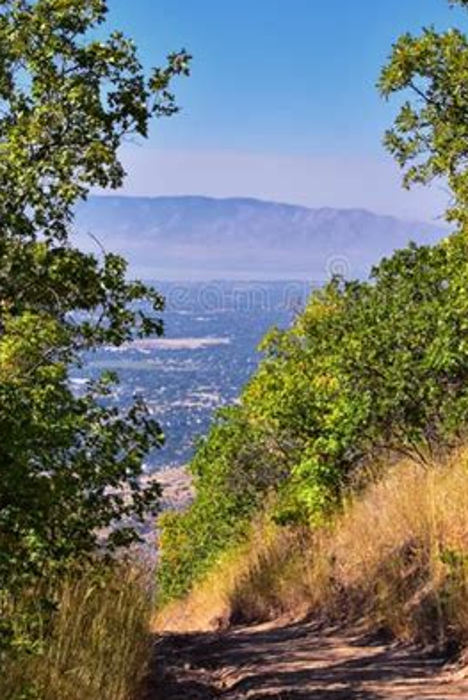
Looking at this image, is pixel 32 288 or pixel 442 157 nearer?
pixel 32 288

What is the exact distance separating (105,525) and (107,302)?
1582 millimetres

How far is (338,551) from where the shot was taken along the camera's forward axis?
12106 mm

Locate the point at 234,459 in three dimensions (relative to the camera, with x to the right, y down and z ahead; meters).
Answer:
(0.01, 2.62, 22.43)

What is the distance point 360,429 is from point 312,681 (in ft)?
15.1

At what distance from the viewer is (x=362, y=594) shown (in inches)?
437

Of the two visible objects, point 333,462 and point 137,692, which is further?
point 333,462

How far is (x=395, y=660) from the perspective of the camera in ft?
28.6

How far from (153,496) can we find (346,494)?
7026 millimetres

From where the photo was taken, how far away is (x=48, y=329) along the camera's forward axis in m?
6.73

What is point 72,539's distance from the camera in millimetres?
6308

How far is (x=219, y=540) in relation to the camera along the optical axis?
22.7 meters

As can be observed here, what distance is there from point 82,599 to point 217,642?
417 cm

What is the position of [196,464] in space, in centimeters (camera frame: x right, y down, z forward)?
(-97, 300, 2449)

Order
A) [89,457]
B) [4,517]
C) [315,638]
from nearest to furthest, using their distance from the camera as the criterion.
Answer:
[4,517], [89,457], [315,638]

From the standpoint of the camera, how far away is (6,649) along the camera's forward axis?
5.16 metres

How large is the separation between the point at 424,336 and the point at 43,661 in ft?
22.8

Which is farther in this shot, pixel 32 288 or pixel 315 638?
pixel 315 638

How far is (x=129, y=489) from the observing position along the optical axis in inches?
271

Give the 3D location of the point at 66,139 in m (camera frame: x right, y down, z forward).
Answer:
(-1.13, -1.42, 6.14)

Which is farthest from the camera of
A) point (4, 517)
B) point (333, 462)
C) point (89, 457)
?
point (333, 462)

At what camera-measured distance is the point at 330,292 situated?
1548cm

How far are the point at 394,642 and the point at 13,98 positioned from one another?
257 inches
